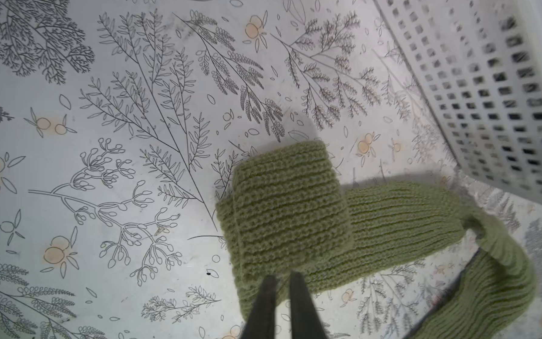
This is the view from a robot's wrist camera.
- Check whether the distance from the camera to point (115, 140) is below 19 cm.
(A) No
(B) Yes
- B
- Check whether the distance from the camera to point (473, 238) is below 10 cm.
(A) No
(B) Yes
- A
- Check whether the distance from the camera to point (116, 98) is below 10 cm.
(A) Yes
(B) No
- B
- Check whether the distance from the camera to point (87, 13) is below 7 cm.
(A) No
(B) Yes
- A
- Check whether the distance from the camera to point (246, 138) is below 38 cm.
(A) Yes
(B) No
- A
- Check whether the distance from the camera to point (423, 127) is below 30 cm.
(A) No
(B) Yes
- B
